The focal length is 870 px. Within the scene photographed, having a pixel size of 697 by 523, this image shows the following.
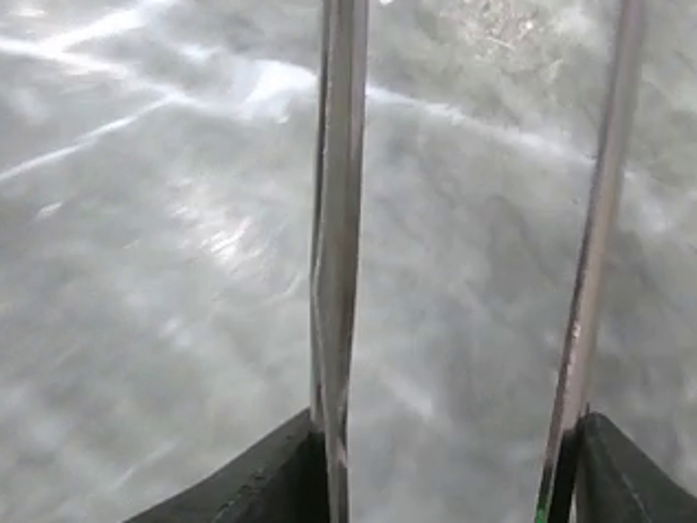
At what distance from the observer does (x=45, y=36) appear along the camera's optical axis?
8.07 inches

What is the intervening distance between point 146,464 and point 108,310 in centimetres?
3.8

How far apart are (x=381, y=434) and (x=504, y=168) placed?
6.8 cm

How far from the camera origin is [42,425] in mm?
218

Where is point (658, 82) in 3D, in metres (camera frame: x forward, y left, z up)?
(0.183, -0.067, 0.039)

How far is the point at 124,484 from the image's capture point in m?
0.217

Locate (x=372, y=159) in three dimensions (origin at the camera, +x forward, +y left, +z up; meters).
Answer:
(0.196, -0.006, 0.023)

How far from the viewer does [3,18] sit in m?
0.206

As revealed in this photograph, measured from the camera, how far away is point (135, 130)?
0.670ft

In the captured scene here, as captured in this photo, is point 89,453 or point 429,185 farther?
point 89,453

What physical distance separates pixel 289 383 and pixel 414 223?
0.048 m

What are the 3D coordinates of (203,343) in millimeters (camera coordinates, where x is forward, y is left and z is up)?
(209, 33, -20)

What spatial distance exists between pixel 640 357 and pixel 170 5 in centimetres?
13.0

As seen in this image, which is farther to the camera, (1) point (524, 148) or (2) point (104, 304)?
(2) point (104, 304)

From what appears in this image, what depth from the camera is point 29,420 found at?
219 mm

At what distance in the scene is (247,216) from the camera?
203 millimetres

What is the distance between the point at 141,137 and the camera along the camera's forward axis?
0.204 m

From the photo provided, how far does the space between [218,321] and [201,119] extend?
0.046m

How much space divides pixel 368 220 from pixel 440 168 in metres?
0.020

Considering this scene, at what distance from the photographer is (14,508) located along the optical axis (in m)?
0.223

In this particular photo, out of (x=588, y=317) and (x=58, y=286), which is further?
(x=58, y=286)
